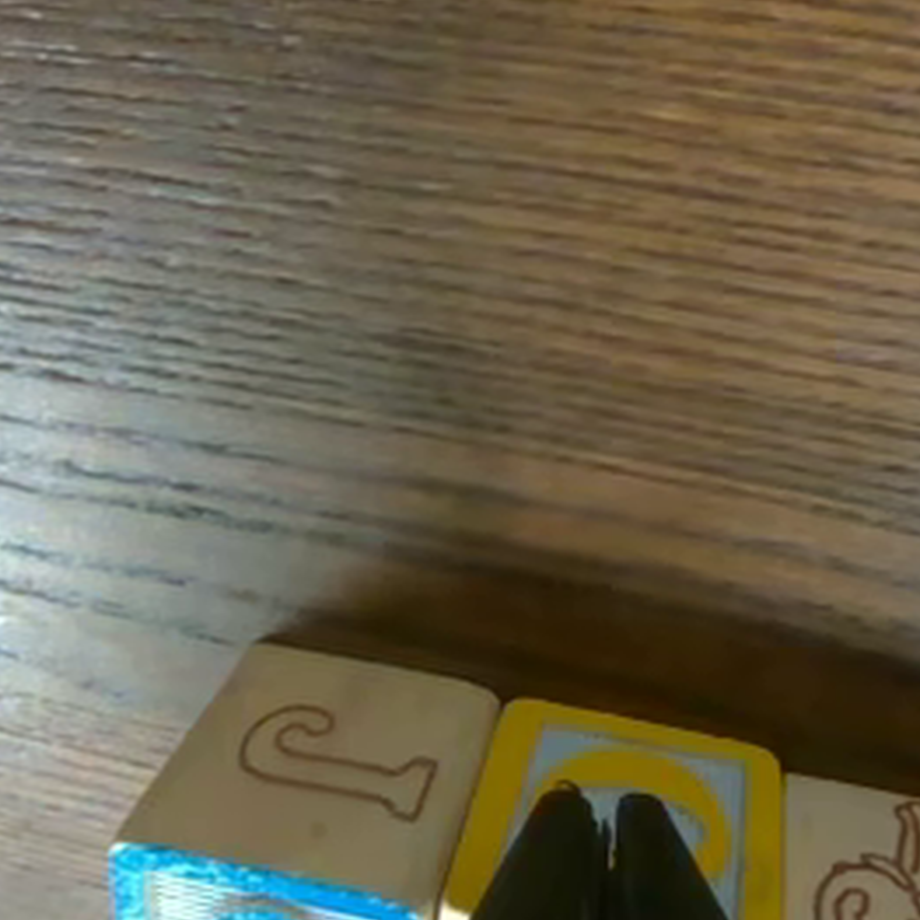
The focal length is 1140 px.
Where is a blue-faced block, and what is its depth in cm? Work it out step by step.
Location: (292, 834)
Opposite edges: (132, 822), (437, 900)
Apparent size = sqrt((437 - 132)^2 + (900 - 822)^2) = 315 px
Actual size: about 2.9 cm
Distance = focal length * actual size / apparent size = 1140 * 2.9 / 315 = 10.5 cm
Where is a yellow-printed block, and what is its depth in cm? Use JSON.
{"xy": [610, 753], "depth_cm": 11.2}
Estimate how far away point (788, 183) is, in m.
0.096
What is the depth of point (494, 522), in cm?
11.5
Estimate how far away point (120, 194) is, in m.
0.107
